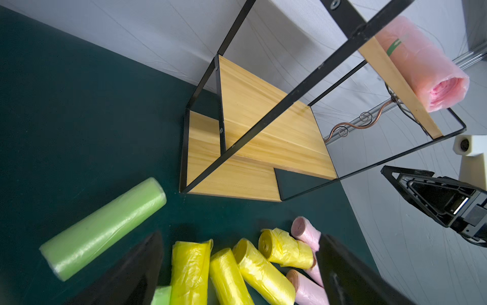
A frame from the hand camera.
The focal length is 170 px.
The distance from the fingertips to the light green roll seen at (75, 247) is 22.5 cm.
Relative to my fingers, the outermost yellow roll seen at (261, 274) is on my right.
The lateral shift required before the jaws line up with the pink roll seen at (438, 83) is 23.4 cm to the right.
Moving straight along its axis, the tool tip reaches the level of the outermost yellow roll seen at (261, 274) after 11.5 cm.
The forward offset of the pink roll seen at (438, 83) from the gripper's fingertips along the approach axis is 14.9 cm.
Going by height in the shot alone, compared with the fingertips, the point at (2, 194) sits higher.
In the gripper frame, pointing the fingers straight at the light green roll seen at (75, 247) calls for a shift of 19.2 cm to the left and 9.7 cm down.
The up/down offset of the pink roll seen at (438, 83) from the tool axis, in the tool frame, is 6.1 cm up.
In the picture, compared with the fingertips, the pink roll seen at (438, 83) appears higher.
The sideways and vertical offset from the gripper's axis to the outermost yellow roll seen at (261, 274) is 3.6 cm to the right and 24.1 cm down.
